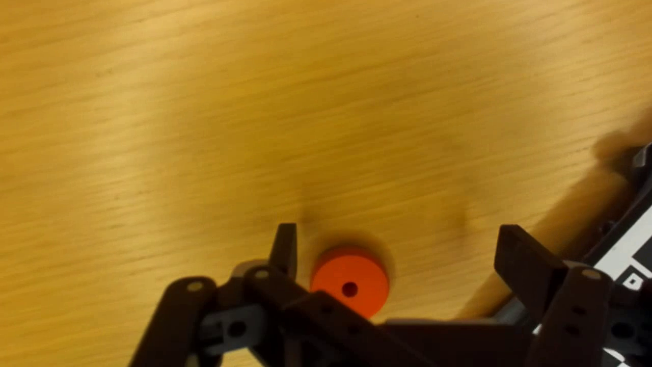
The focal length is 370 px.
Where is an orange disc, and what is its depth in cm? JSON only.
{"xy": [349, 274], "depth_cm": 16.8}
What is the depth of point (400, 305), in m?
0.18
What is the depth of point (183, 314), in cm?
9.5
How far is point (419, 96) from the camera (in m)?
0.16
